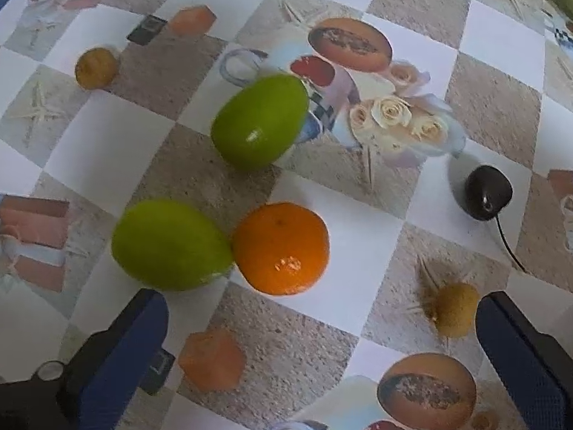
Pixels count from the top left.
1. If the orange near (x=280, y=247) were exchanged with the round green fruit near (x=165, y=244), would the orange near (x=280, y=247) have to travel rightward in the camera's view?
no
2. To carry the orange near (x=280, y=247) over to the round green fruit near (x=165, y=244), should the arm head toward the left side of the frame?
yes
